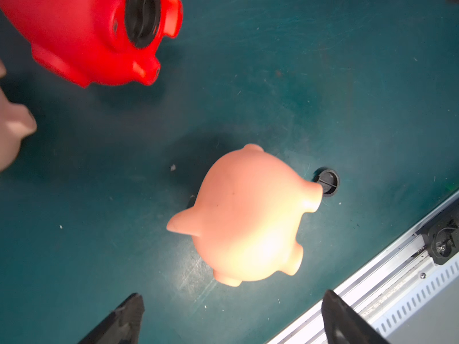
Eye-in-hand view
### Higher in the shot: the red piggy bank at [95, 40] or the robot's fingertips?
The red piggy bank at [95, 40] is higher in the shot.

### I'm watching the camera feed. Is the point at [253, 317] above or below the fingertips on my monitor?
The point at [253, 317] appears below the fingertips in the photo.

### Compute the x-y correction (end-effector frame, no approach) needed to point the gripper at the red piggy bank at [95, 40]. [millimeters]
That's 89 millimetres left and 106 millimetres up.

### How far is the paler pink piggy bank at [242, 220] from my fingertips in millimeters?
55 millimetres.

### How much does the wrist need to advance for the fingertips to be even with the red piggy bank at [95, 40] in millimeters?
About 87 millimetres along the axis.

